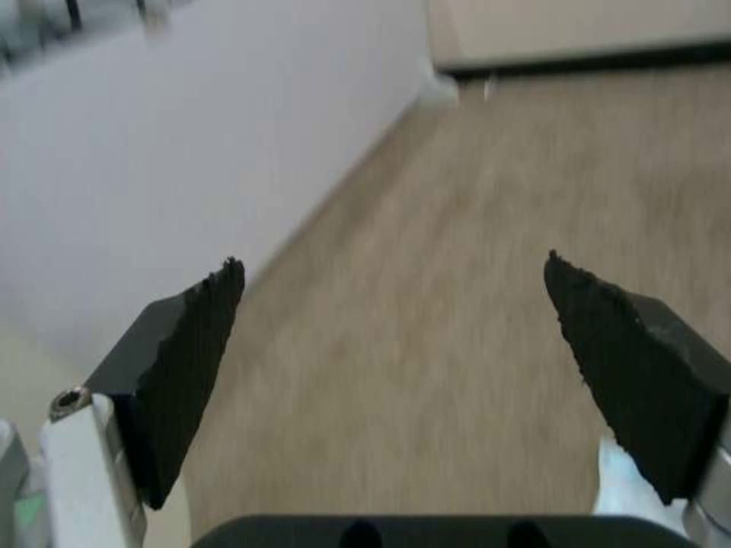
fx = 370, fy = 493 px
For the spot at pixel [344, 292] versus the spot at pixel [164, 372], closer to the camera is the spot at pixel [164, 372].
The camera sees the spot at pixel [279, 330] at a depth of 63.3 cm.
For the spot at pixel [695, 381] versus the spot at pixel [234, 129], the deeper object is the spot at pixel [234, 129].
Comparing the spot at pixel [109, 473] and the spot at pixel [655, 24], the smaller distance from the camera belongs to the spot at pixel [109, 473].
